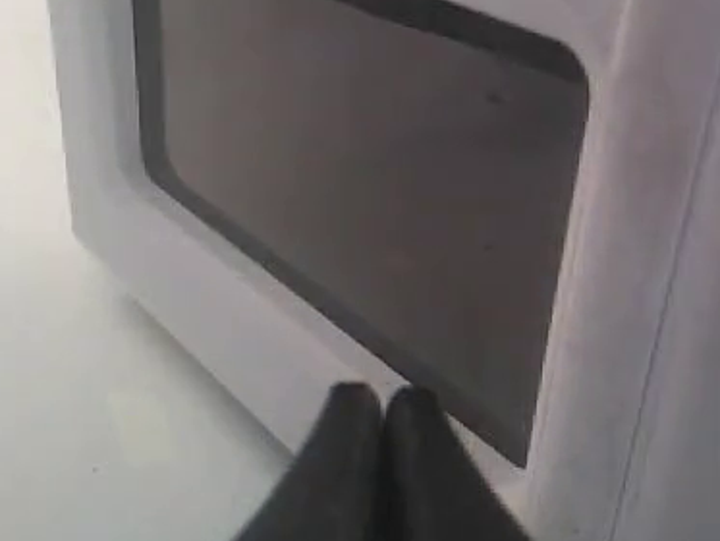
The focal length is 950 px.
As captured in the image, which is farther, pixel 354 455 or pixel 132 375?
pixel 132 375

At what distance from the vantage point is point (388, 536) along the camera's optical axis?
99 mm

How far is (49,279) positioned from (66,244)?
3.4 cm

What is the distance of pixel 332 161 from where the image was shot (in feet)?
0.921

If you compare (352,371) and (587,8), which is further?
(352,371)

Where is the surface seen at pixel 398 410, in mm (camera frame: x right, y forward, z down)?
(4, 109, 16)

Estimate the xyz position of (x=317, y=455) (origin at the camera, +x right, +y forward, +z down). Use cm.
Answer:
(-0.4, 9.8, 1.9)

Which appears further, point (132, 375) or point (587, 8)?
point (132, 375)

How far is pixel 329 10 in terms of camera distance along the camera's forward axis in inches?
9.99

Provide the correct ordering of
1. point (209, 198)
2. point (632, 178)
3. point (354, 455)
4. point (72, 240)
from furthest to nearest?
point (72, 240), point (209, 198), point (632, 178), point (354, 455)

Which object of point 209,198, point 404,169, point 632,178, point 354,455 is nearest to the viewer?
point 354,455

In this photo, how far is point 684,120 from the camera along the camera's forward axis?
0.506ft

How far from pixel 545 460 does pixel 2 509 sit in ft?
0.686

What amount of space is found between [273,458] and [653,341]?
0.696ft

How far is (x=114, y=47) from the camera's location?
0.377 metres

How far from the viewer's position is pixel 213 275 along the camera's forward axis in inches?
13.77

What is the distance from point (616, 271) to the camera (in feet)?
0.572

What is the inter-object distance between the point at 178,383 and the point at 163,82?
12.4 centimetres

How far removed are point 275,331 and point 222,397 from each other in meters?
0.078

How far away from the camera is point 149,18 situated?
0.351 meters

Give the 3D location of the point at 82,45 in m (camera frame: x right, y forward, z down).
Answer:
(-0.114, 0.391, -0.093)

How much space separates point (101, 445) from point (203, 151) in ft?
0.380

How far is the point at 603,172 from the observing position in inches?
6.59
